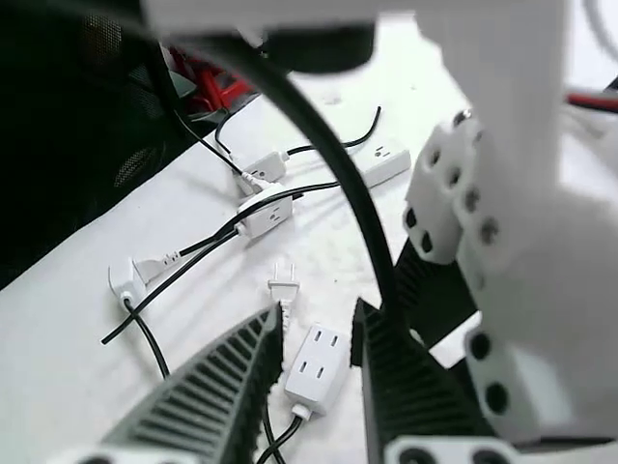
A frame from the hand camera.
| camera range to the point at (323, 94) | 442 millimetres |
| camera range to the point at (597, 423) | 81 millimetres |
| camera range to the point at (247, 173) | 380 millimetres |
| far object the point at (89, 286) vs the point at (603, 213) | the point at (89, 286) |
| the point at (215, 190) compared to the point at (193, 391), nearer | the point at (193, 391) |
